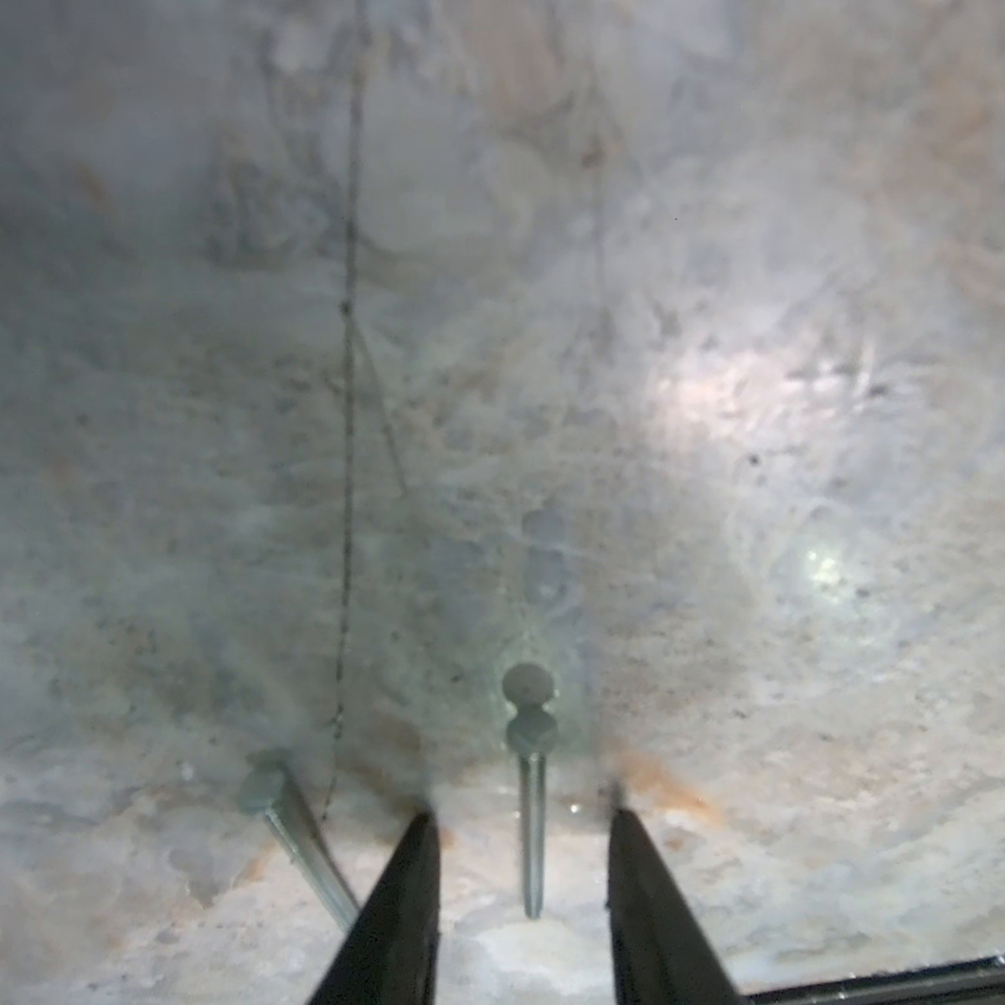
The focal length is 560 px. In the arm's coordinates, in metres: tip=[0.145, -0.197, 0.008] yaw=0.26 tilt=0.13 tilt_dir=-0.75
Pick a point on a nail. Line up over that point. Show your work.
Nail: pixel (533, 836)
Where the gripper would land: (521, 828)
Gap right in the image ≈ 0.001 m
Gap up in the image ≈ -0.002 m
Image right, in the arm's axes = (cos(yaw), sin(yaw)) = (cos(0.26), sin(0.26)) = (0.966, 0.257)
Image up, in the arm's axes = (-sin(yaw), cos(yaw)) = (-0.257, 0.966)
Move = gap right · image right + gap up · image up = 0.001 · (0.966, 0.257) + (-0.002) · (-0.257, 0.966) = (0.001, -0.002) m
Goal = tip + move = (0.145, -0.197) + (0.001, -0.002) = (0.146, -0.199) m
Distance to move = √(0.001² + (-0.002)²) = 0.002 m
Lined up before moving (within 0.02 m)? 0.002 < 0.02, so yes
